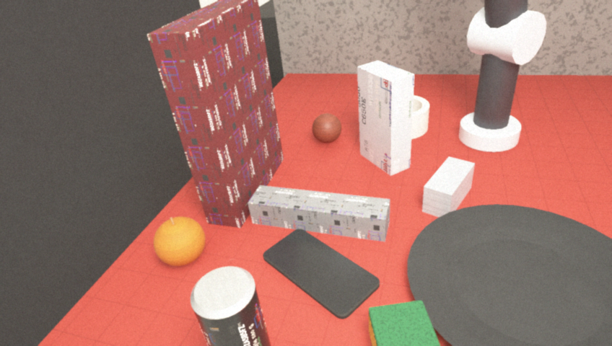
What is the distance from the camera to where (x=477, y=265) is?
1.571 ft

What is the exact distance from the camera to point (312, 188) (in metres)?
0.65

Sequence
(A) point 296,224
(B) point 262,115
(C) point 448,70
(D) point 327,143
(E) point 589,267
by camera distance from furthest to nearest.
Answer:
(C) point 448,70, (D) point 327,143, (B) point 262,115, (A) point 296,224, (E) point 589,267

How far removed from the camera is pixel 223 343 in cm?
32.2

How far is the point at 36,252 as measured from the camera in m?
0.70

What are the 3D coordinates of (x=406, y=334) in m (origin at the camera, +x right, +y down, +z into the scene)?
(0.095, 0.152, 0.375)

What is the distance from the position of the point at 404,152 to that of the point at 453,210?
13.1 centimetres

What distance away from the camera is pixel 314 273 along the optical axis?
1.608ft

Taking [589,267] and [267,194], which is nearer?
[589,267]

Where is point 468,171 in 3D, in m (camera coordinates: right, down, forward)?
(0.232, -0.003, 0.570)

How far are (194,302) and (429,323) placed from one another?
0.724 feet

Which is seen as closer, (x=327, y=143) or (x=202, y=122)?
(x=202, y=122)

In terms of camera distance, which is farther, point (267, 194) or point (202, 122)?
point (267, 194)

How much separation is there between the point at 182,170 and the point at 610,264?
94.3 cm

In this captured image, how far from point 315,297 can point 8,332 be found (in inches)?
22.14

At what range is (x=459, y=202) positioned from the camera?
576 mm

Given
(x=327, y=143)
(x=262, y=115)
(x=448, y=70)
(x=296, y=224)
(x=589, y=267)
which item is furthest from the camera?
(x=448, y=70)

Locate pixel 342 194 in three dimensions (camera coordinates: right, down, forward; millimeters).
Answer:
(52, 31, 562)

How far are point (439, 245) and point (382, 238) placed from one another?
7.2 cm

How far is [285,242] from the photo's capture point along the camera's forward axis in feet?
1.78

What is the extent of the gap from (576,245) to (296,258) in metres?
0.34

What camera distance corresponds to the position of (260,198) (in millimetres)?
576

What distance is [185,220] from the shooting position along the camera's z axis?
523 millimetres
